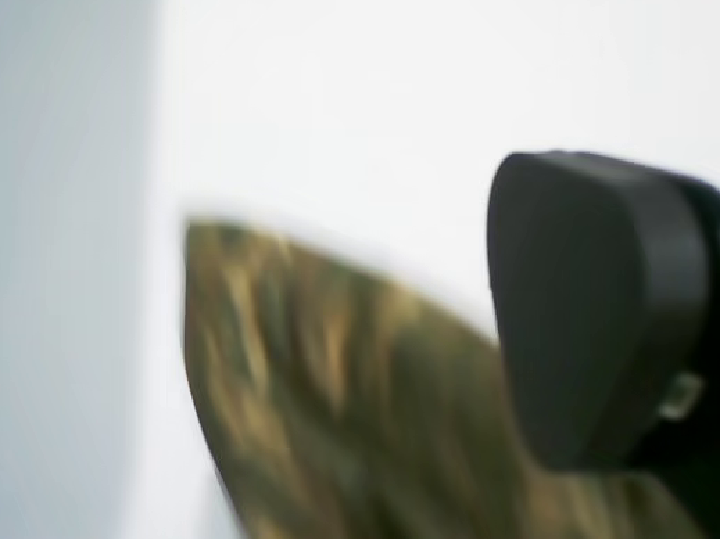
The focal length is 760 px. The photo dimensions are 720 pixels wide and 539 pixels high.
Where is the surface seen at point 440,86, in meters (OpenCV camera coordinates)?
(0.037, -0.091, 0.385)

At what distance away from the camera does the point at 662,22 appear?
0.40 metres

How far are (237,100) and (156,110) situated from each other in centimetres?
4.3

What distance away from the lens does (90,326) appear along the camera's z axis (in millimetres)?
333

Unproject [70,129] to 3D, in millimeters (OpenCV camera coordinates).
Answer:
(-149, -73, 367)

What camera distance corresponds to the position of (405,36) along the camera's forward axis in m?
0.40

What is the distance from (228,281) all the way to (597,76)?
0.20m

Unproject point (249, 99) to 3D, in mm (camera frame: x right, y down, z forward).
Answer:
(-57, -87, 380)

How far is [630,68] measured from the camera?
0.39 meters

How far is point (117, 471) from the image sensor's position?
314mm

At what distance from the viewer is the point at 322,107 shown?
380 mm

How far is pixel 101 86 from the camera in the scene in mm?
377

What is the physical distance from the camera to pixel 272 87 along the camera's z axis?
382mm

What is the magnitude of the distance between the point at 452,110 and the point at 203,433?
195 mm

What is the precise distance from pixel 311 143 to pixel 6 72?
0.559ft

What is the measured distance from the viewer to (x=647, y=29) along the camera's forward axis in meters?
0.40

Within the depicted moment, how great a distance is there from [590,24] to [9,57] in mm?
301

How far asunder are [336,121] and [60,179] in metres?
0.14
